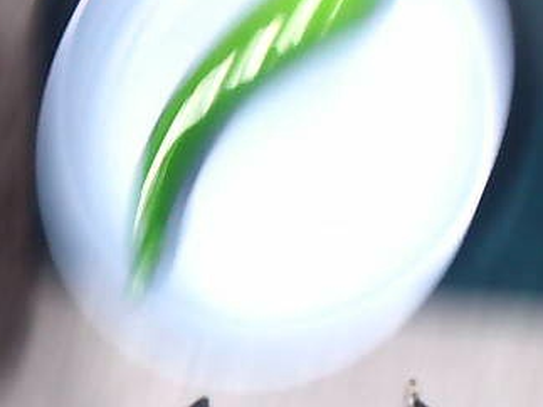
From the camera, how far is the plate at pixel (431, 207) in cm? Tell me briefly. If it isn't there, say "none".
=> 26.9 centimetres, roughly.
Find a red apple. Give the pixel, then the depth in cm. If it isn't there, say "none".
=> none
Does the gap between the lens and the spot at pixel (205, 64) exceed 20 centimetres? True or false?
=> True
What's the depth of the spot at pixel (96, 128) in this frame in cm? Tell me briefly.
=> Around 33.9 centimetres.
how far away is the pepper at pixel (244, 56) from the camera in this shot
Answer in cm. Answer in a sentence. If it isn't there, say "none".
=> That's 29.4 centimetres.
